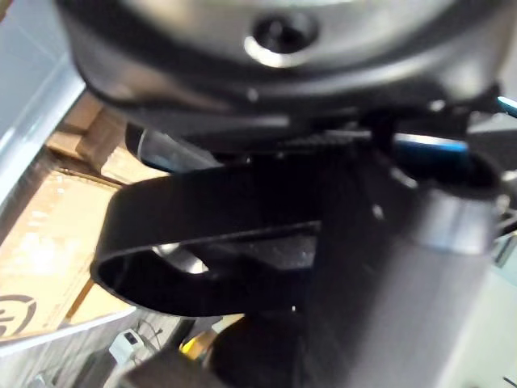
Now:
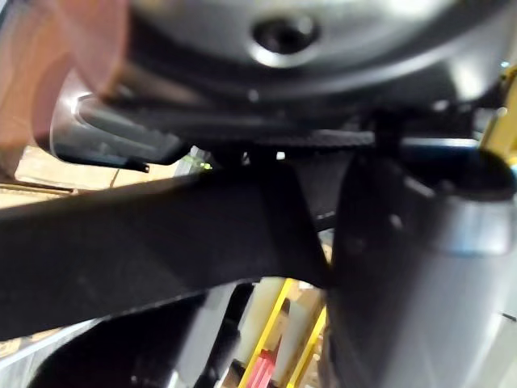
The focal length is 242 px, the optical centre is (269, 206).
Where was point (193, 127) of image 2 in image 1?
on the gripper
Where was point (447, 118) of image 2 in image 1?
on the gripper
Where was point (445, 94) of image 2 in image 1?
on the gripper
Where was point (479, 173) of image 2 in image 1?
on the gripper
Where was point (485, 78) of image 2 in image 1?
on the gripper
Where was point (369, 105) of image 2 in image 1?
on the gripper
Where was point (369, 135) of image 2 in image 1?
on the gripper
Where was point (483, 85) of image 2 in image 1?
on the gripper
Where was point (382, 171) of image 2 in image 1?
on the gripper
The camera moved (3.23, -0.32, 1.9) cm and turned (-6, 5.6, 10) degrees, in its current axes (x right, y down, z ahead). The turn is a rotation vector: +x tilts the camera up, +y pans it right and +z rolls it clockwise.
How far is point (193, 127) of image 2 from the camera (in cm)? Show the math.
Same point in image 1: it moves with the camera, so can't triangulate
Depth by eye ≈ 5.7 cm
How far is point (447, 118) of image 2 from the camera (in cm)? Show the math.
Same point in image 1: it moves with the camera, so can't triangulate
Depth by eye ≈ 4.7 cm
